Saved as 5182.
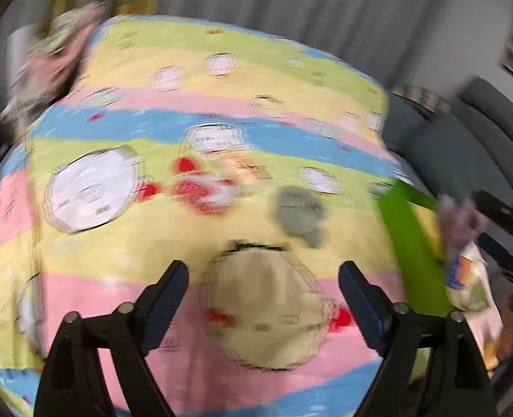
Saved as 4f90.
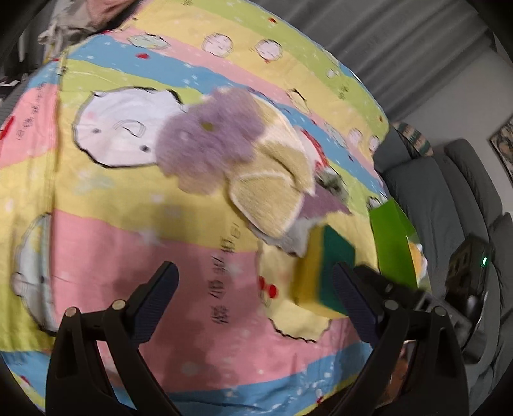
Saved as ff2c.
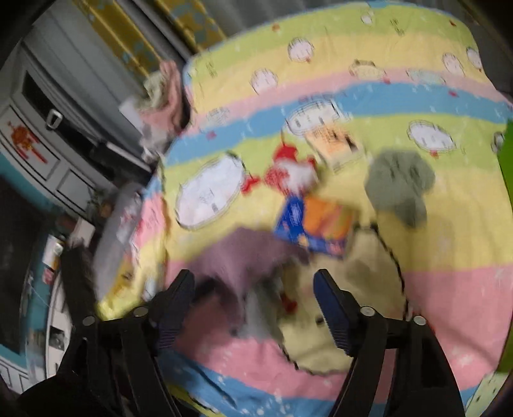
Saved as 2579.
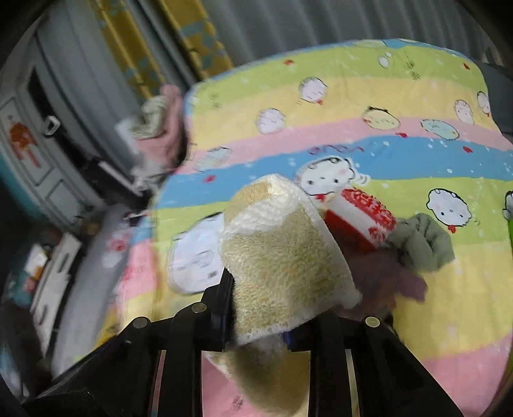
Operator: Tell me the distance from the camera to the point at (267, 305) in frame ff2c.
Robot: 15.8 centimeters.
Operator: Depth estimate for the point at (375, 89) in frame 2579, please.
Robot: 34.1 centimeters.
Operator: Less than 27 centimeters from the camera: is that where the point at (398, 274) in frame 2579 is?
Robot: Yes.
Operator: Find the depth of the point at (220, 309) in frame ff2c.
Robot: 19.9 centimeters.
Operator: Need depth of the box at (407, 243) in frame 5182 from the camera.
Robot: 27.3 centimeters.
